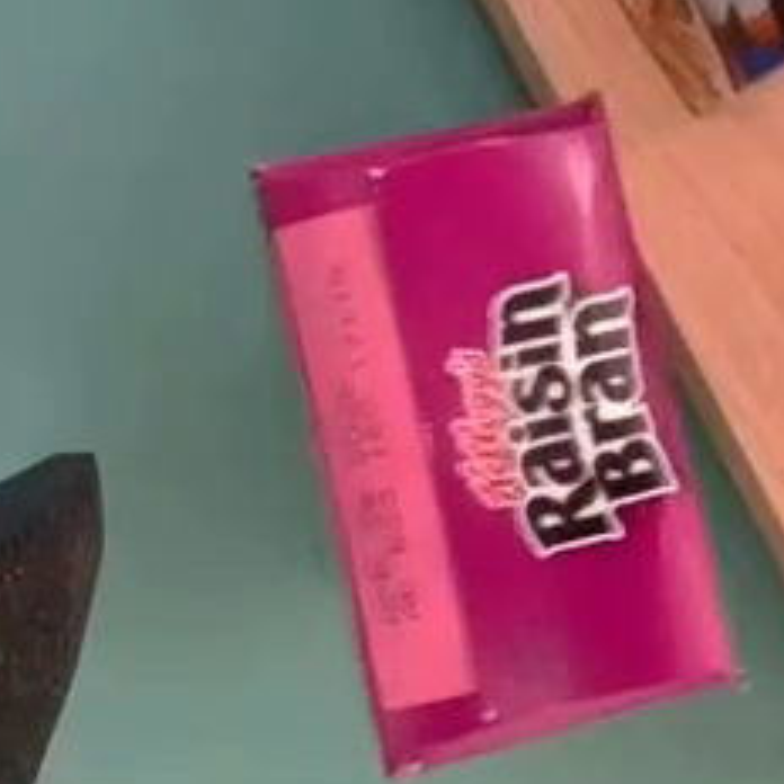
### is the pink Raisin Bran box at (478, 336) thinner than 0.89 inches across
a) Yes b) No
b

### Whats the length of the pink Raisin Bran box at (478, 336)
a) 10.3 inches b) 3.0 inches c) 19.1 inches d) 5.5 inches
b

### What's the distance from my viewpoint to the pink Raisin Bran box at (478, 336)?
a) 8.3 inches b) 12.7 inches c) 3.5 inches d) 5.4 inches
d

